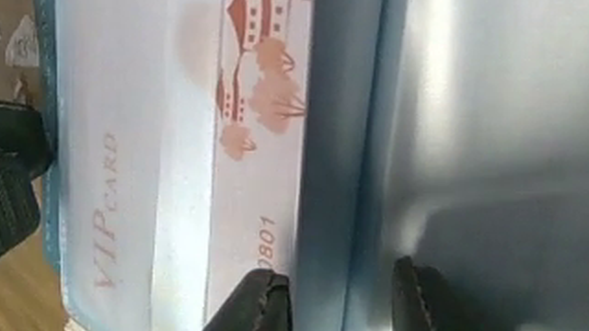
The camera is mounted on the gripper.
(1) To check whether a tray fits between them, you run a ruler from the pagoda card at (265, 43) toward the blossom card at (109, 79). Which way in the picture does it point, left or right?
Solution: Left
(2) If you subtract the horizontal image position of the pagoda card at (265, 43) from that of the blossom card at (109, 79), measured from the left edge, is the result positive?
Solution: No
